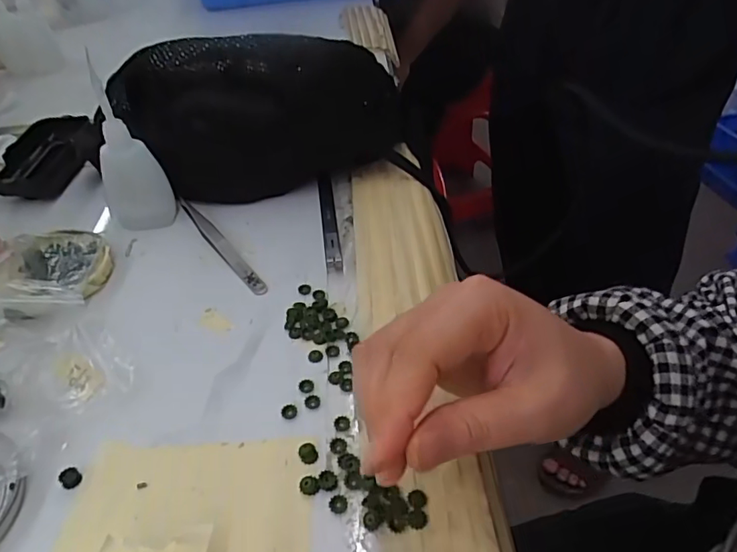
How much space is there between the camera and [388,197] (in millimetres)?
411

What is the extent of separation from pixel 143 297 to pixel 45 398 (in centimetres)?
8.2

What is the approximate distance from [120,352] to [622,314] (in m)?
0.273

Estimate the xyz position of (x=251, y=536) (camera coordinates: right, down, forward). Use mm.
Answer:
(-51, 114, 232)

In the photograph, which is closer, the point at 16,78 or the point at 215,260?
the point at 215,260

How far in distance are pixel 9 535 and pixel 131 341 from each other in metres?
0.109

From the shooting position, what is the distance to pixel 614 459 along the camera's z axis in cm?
26.5

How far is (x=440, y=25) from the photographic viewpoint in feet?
3.566

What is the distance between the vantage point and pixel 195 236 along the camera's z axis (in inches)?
15.36

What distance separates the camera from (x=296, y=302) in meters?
0.335

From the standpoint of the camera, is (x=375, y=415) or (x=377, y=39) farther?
(x=377, y=39)

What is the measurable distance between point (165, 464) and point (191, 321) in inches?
3.75

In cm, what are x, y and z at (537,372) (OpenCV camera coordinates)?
(6.5, 3.7, 20.4)

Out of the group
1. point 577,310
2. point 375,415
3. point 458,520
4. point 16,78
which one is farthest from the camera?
point 16,78

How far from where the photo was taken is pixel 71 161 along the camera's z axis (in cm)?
45.5

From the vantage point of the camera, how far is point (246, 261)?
36.6cm

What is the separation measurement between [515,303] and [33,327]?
281 mm

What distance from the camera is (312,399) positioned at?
0.281 meters

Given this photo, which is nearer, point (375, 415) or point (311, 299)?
point (375, 415)

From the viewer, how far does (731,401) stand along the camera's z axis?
301mm

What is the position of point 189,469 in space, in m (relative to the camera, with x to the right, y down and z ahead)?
(-0.086, 0.093, 0.255)

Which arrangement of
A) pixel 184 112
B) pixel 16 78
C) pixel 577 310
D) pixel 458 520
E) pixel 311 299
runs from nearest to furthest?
pixel 458 520
pixel 577 310
pixel 311 299
pixel 184 112
pixel 16 78

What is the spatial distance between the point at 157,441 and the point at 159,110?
24.6 cm
